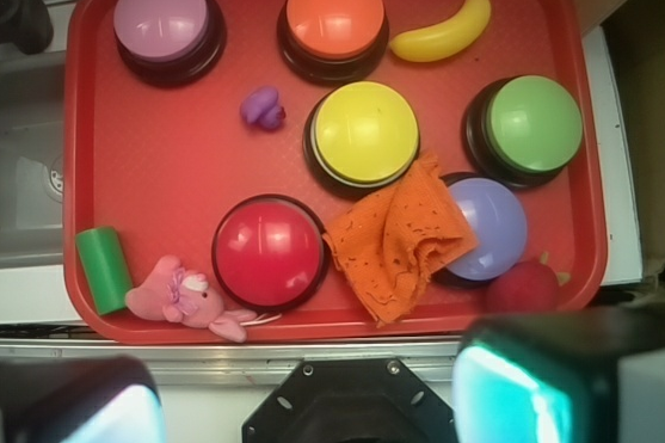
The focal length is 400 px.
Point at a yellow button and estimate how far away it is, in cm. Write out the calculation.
Location: (365, 133)
Opposite edges: (325, 174), (402, 97)
Size in the image = sqrt((402 - 325)^2 + (174 - 97)^2) = 109 px
Physical size: about 7.5 cm
Distance = focal length * physical size / size in the image = 400 * 7.5 / 109 = 27.5 cm
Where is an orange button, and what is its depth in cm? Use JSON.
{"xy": [334, 16], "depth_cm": 27.7}
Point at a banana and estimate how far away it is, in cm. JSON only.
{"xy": [441, 34], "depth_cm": 28.9}
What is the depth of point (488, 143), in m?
0.279
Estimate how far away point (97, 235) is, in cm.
27.5
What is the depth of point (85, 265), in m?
0.278
